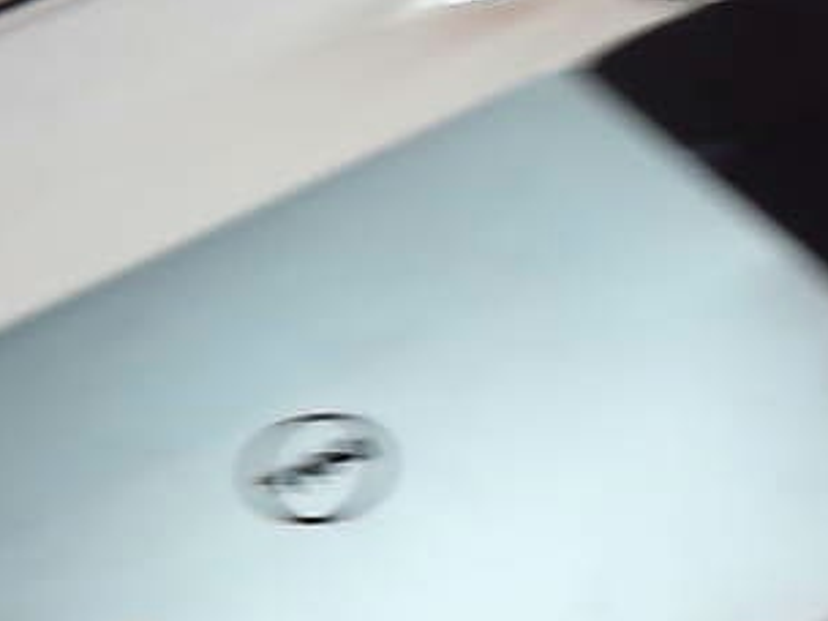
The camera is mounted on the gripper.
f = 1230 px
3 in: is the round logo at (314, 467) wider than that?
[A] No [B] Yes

A

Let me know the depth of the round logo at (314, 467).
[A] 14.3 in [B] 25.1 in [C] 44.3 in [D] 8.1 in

A

